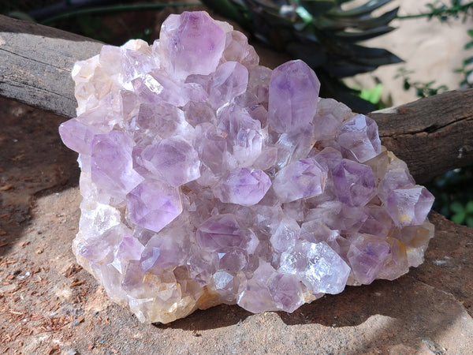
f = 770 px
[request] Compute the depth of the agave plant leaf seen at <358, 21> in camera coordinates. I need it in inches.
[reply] approx. 30.9 inches
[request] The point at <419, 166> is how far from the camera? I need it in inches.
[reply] approx. 25.5 inches
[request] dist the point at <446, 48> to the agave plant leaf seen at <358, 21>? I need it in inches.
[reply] approx. 10.9 inches
